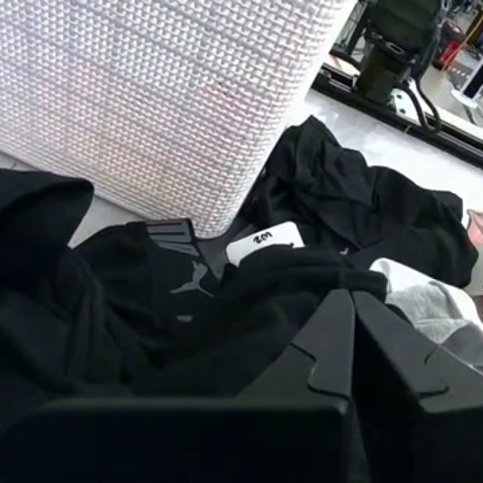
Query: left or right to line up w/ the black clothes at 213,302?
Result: Left, that's it.
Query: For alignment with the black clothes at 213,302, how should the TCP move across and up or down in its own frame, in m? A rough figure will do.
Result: Move the gripper 0.05 m left and 0.04 m down.
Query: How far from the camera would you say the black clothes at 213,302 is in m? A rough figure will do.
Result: About 0.20 m from the camera.
